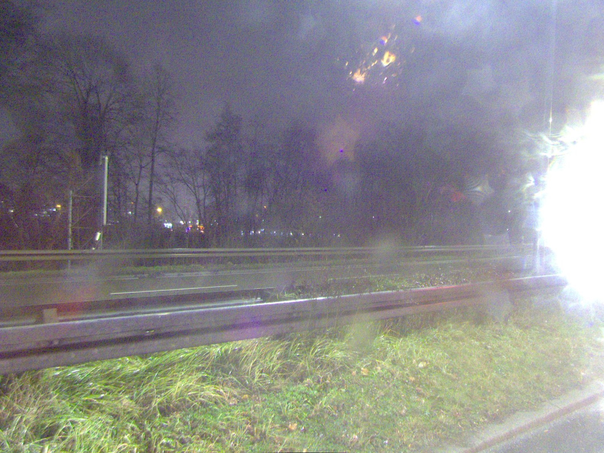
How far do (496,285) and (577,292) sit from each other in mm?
2582

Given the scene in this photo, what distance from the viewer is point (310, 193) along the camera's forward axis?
73.3 feet

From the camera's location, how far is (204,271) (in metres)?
13.2

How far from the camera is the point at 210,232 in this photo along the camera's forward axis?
17.3 metres

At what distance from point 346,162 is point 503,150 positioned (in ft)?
78.3

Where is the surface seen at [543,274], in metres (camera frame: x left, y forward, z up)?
(-3.84, 5.85, -0.73)

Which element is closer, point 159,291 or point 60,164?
point 159,291

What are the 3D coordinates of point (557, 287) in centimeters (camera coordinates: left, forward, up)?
(-430, 618, -99)

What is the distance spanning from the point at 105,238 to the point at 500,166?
3475cm

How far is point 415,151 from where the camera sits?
81.5 feet

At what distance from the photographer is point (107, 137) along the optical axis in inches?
1336

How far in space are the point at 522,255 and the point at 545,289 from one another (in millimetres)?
606

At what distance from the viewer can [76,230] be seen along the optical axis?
12.9 m

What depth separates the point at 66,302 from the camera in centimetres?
1171

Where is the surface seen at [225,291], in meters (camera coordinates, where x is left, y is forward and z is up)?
(1.73, 8.41, -1.41)

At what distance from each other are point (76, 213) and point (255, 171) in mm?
26870

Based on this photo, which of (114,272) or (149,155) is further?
(149,155)

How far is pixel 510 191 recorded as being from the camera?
36.8 meters

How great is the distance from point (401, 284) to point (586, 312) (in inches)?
155

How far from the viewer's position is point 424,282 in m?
4.65

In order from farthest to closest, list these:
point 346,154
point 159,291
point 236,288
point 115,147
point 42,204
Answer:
point 346,154, point 115,147, point 42,204, point 236,288, point 159,291

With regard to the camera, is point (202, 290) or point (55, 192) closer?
point (202, 290)

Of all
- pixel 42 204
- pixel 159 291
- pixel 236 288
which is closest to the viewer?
pixel 159 291
